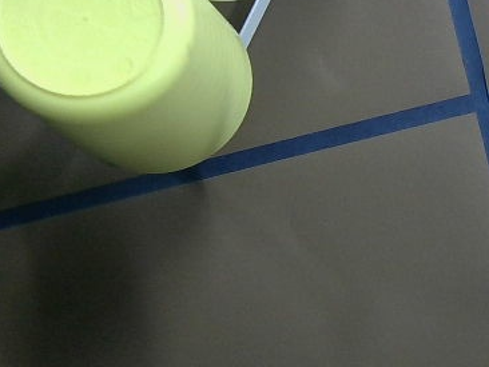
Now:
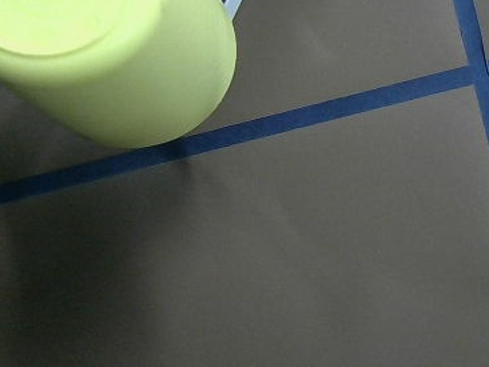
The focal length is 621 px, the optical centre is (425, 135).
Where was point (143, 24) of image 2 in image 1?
[172, 66]
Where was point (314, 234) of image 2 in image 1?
[322, 254]
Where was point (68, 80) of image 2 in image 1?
[103, 118]
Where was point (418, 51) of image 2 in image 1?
[423, 80]
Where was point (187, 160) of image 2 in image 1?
[202, 183]
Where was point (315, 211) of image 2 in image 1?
[324, 232]
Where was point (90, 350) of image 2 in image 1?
[105, 365]
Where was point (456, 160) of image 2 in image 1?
[458, 184]
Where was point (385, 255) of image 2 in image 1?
[390, 275]
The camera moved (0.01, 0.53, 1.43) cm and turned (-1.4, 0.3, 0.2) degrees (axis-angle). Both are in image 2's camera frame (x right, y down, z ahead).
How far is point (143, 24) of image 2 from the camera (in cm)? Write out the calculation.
Same point in image 1: (172, 66)
Lens distortion: small
With the camera's turn undone = (172, 66) rotated by (1.4, -0.3, -0.2) degrees = (167, 51)
Parallax in y = 51 - 24 = 27 px
Pixels from centre = 51 - 135 = -84 px
Depth = (focal length * move down - pixels from centre * move ahead) / parallax = (621 * 0.53 - (-84) * 1.43) / 27 = (329.13 - (-120.12)) / 27 = 449.25 / 27 = 16.6 cm
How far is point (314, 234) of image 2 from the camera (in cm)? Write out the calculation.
Same point in image 1: (322, 254)
Lens distortion: small
With the camera's turn undone = (322, 254) rotated by (1.4, -0.3, -0.2) degrees = (320, 239)
Parallax in x = 320 - 314 = 6 px, too small to triangulate
Estimated depth ≈ 31.1 cm
